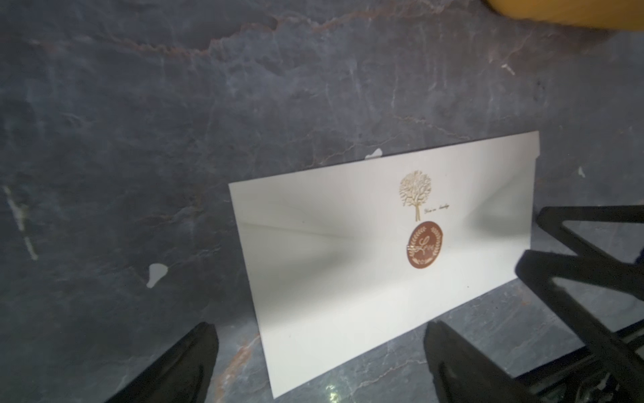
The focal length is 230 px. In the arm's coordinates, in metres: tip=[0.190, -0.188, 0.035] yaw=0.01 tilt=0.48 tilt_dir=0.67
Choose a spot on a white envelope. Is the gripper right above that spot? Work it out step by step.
White envelope: pixel (340, 291)
Going straight down, the gripper lands at: (299, 293)
Gap right in the picture ~ 0.025 m
Gap up in the picture ~ -0.004 m
Picture right, in the arm's axes = (cos(yaw), sin(yaw)) = (cos(0.01), sin(0.01)) = (1.000, 0.010)
Picture up, in the arm's axes = (-sin(yaw), cos(yaw)) = (-0.010, 1.000)
Move = gap right * picture right + gap up * picture up = 0.025 * (1.000, 0.010) + (-0.004) * (-0.010, 1.000) = (0.025, -0.004) m
Goal = tip + move = (0.190, -0.188) + (0.025, -0.004) = (0.215, -0.192) m
Length of the move = sqrt(0.025**2 + (-0.004)**2) = 0.025 m
Lined up (within 0.02 m)? 0.025 >= 0.02, so no
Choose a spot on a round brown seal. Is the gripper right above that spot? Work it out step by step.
Round brown seal: pixel (426, 241)
Going straight down, the gripper lands at: (299, 293)
Gap right in the picture ~ 0.086 m
Gap up in the picture ~ 0.016 m
Picture right, in the arm's axes = (cos(yaw), sin(yaw)) = (cos(0.01), sin(0.01)) = (1.000, 0.010)
Picture up, in the arm's axes = (-sin(yaw), cos(yaw)) = (-0.010, 1.000)
Move = gap right * picture right + gap up * picture up = 0.086 * (1.000, 0.010) + 0.016 * (-0.010, 1.000) = (0.086, 0.017) m
Goal = tip + move = (0.190, -0.188) + (0.086, 0.017) = (0.276, -0.171) m
Length of the move = sqrt(0.086**2 + 0.017**2) = 0.088 m
Lined up (within 0.02 m)? 0.088 >= 0.02, so no
